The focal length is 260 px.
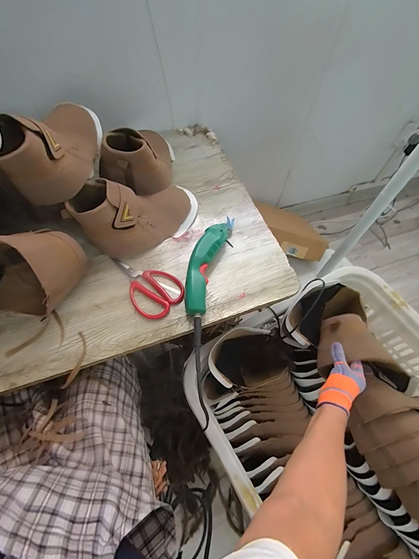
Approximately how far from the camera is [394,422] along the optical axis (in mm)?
518

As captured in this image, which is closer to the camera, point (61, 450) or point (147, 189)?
point (61, 450)

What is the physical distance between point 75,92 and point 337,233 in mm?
1243

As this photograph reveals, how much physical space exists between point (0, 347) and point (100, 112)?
796 mm

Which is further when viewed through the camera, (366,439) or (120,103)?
(120,103)

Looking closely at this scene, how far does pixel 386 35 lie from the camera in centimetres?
81.2

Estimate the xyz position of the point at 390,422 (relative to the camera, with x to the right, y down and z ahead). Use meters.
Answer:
(0.369, 0.292, 0.522)

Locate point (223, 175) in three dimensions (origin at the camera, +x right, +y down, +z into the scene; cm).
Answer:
(3.8, -27.3, 71.0)

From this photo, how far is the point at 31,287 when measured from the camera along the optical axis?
494 millimetres

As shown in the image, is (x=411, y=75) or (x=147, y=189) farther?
(x=411, y=75)

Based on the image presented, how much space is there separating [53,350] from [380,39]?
47.08 inches

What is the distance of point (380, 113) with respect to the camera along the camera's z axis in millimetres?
1059

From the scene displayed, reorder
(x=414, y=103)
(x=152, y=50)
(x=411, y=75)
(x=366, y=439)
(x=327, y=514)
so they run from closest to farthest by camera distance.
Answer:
(x=327, y=514), (x=366, y=439), (x=152, y=50), (x=411, y=75), (x=414, y=103)

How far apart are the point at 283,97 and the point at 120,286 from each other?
0.830 m

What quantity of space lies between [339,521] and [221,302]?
0.347m

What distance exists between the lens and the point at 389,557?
53.2 cm

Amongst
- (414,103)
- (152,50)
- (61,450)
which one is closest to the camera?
(61,450)

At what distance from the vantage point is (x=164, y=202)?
1.973 ft

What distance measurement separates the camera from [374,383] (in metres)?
0.554

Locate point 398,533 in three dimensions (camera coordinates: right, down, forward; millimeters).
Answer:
(407, 548, 540)

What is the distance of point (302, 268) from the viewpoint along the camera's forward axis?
112.0 cm

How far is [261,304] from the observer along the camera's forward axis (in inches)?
20.32

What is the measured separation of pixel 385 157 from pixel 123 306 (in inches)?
56.94
